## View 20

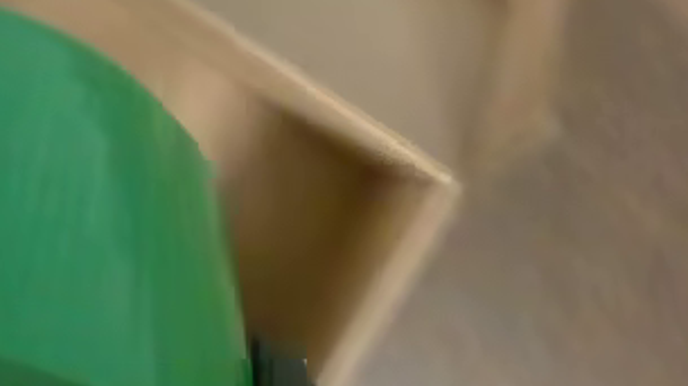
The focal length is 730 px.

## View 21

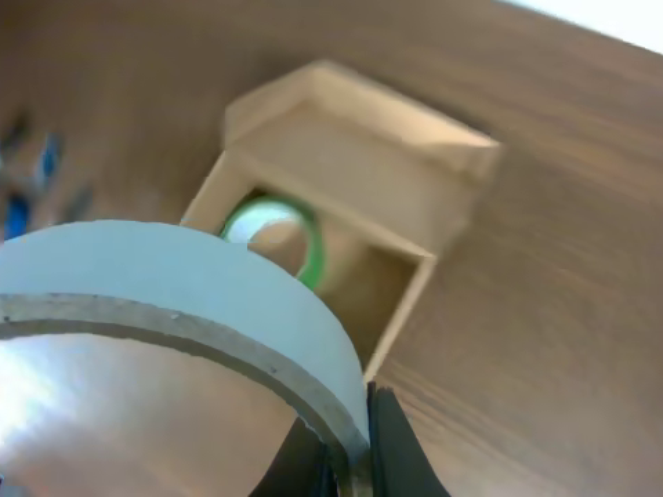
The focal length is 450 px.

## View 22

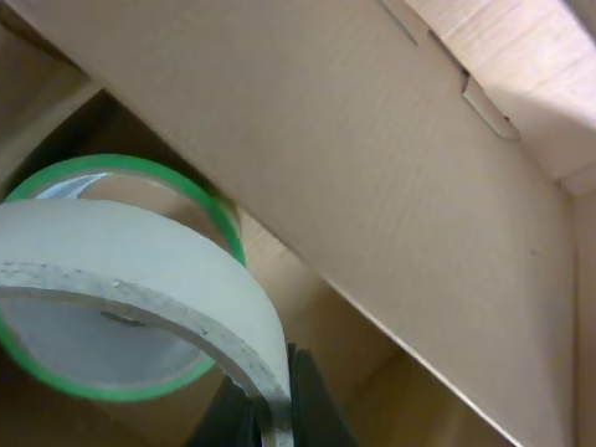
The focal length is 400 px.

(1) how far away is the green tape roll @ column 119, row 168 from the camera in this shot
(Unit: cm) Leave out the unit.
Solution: 14.1
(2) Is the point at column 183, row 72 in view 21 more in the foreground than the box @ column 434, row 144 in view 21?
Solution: No.
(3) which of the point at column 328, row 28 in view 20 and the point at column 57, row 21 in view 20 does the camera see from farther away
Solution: point at column 57, row 21 in view 20
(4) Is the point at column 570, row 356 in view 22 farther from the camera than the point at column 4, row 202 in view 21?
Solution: No.
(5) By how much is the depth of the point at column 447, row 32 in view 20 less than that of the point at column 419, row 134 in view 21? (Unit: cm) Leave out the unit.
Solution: 10.5
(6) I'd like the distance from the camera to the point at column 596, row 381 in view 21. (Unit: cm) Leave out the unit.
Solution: 37.9
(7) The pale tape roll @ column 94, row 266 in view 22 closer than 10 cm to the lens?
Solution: Yes.
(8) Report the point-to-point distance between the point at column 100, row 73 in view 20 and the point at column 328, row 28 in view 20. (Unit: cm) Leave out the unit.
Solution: 18.6
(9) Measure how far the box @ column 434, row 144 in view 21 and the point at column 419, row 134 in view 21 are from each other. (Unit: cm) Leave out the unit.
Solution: 1.7
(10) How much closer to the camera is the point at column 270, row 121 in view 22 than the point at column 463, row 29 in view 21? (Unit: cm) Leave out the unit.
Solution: 35.2
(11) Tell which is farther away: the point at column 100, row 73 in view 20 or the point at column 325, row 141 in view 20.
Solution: point at column 325, row 141 in view 20
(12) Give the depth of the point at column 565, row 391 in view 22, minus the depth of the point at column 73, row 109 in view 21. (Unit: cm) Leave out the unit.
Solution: -38.4
